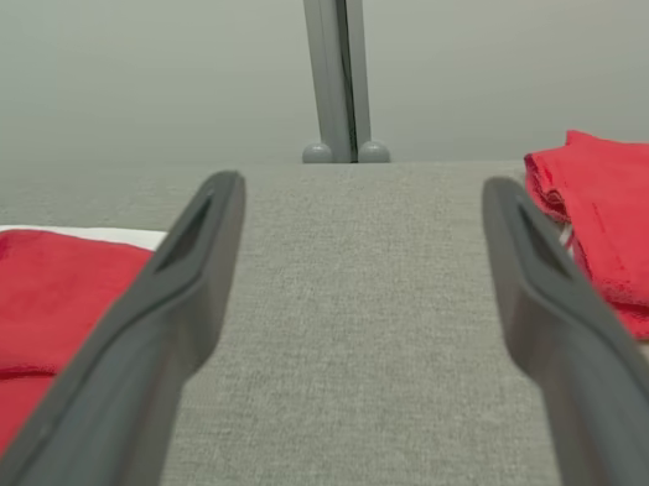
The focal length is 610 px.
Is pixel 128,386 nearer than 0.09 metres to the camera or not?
yes
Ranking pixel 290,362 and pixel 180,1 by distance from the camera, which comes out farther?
pixel 180,1
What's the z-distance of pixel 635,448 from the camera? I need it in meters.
0.062 metres
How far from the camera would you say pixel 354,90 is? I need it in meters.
0.703 metres
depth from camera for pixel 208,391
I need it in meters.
0.267 metres
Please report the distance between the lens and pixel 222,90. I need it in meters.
0.727 metres
